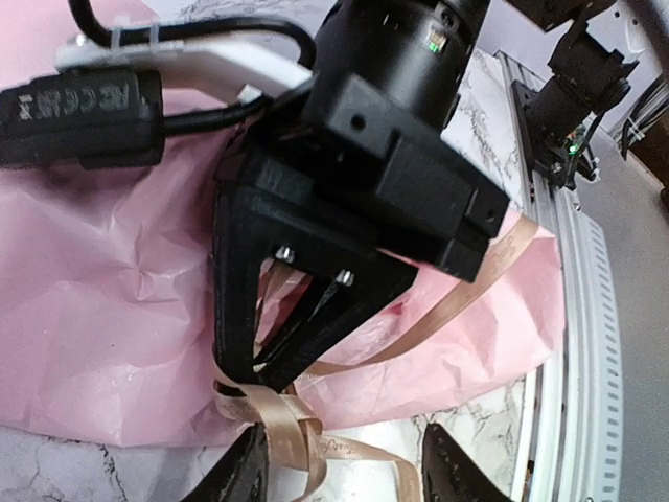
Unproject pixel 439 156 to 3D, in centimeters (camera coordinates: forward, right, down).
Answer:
(7.5, 2.2, -2.3)

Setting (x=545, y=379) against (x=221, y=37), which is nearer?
(x=221, y=37)

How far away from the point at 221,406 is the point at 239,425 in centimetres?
2.0

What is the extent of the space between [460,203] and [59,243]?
0.116 metres

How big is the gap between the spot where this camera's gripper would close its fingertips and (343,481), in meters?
0.063

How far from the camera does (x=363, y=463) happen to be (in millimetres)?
142

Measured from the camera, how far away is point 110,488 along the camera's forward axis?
10.3cm

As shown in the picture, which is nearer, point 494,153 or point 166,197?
point 166,197

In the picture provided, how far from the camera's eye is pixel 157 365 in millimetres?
119

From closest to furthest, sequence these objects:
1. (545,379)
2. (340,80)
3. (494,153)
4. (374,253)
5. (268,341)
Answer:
(340,80) < (374,253) < (268,341) < (545,379) < (494,153)

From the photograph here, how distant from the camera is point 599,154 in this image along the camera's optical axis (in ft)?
1.384

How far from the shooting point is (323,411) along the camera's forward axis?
0.435 ft

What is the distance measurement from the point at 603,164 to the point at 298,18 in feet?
1.507

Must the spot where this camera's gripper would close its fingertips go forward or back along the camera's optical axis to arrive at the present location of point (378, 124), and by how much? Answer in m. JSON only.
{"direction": "back", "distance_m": 0.026}

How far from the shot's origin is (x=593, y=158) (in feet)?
1.257

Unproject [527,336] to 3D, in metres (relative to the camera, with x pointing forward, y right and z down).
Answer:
(0.154, 0.091, 0.038)

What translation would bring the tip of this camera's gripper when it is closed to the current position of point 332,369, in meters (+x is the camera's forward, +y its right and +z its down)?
(0.041, -0.004, -0.009)

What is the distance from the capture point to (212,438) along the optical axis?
0.411 feet

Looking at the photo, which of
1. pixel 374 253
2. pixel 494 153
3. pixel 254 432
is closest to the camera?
pixel 254 432

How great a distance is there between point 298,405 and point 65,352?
3.58 inches

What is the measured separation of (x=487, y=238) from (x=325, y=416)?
0.093m

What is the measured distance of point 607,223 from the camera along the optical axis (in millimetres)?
325

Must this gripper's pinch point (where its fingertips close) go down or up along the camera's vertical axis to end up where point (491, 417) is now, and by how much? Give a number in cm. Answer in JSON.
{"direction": "down", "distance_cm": 3.6}

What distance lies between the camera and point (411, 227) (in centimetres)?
9.0

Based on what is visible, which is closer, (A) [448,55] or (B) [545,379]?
(A) [448,55]

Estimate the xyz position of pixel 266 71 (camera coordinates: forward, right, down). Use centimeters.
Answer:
(7.9, -1.9, -4.7)

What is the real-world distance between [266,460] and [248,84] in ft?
0.350
